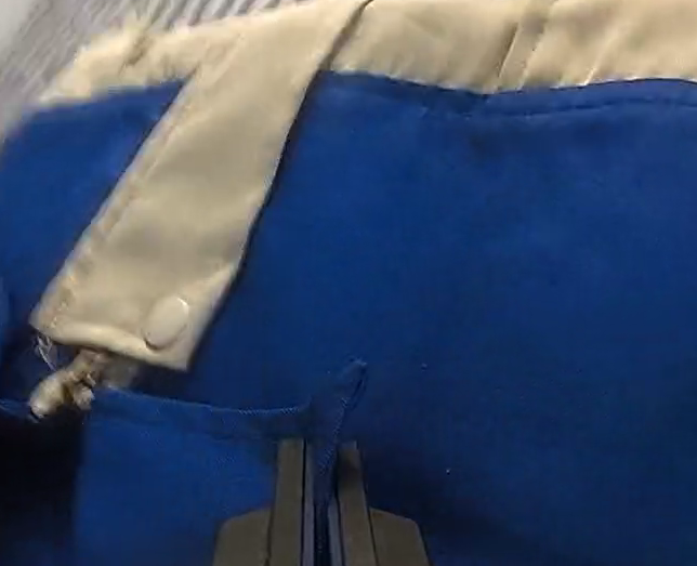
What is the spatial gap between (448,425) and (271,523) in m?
0.040

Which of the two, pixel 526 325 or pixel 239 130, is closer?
pixel 526 325

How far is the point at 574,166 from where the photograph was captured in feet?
0.416

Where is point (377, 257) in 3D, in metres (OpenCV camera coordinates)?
(0.006, -0.006, 0.143)

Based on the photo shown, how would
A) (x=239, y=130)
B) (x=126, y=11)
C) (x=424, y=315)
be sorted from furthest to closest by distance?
(x=126, y=11), (x=239, y=130), (x=424, y=315)

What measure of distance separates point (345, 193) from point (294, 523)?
82 millimetres

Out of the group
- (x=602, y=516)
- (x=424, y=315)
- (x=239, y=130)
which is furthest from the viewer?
(x=239, y=130)

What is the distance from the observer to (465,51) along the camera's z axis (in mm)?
159

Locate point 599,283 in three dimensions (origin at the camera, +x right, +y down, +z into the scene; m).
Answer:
(0.045, 0.000, 0.115)

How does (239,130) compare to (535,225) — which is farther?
(239,130)

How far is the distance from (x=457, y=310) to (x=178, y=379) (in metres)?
0.068

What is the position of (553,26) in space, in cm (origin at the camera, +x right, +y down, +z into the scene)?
(5.0, -6.1, 14.8)

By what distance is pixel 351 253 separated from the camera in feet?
0.483

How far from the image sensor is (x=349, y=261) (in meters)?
0.146

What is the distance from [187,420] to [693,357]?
0.328 feet

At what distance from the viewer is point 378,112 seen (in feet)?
0.522

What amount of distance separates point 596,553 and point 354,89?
0.121 meters

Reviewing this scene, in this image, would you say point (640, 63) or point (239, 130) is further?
point (239, 130)

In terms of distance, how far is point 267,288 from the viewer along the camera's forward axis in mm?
153

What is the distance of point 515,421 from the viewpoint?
11.4cm

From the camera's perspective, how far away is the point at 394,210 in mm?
146

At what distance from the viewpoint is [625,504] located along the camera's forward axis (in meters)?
0.100

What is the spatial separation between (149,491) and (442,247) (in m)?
0.079
